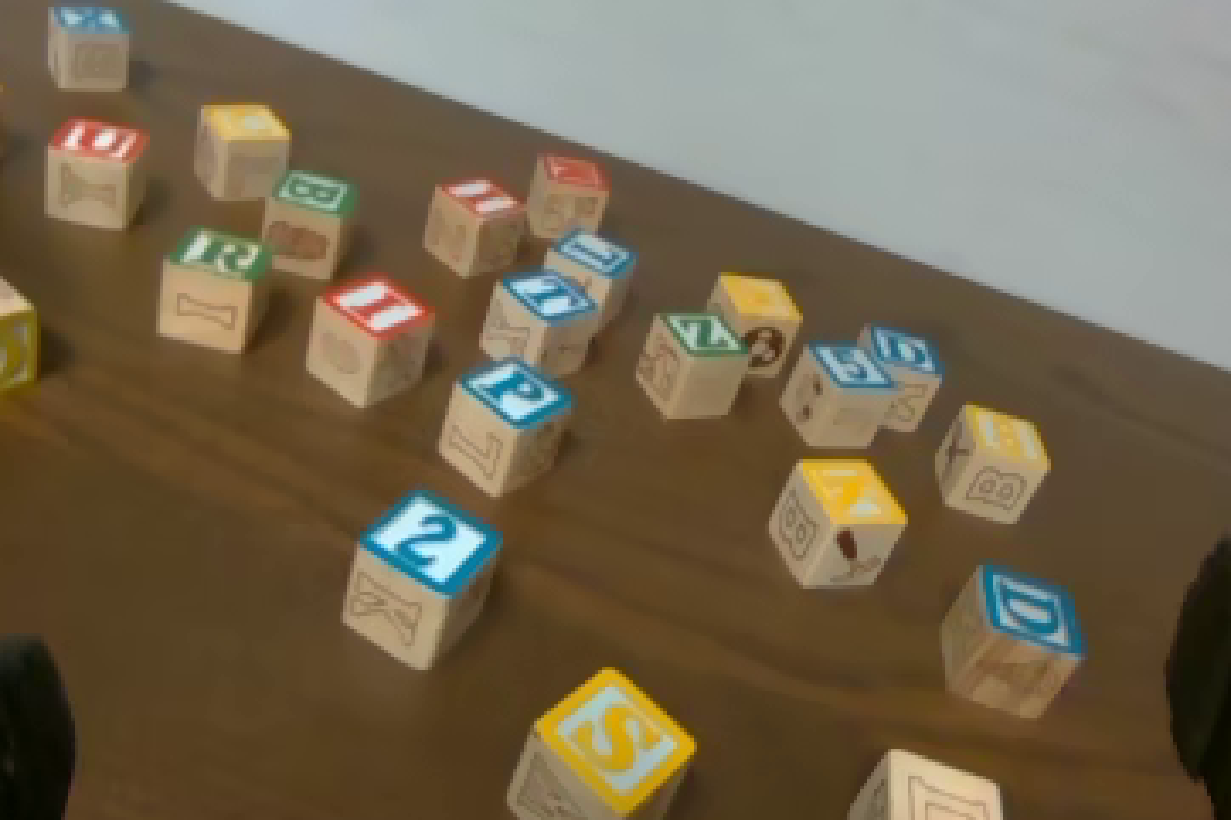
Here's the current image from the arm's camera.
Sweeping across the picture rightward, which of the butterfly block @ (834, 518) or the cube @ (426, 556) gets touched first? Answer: the cube
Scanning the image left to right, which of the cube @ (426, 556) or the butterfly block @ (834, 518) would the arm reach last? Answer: the butterfly block
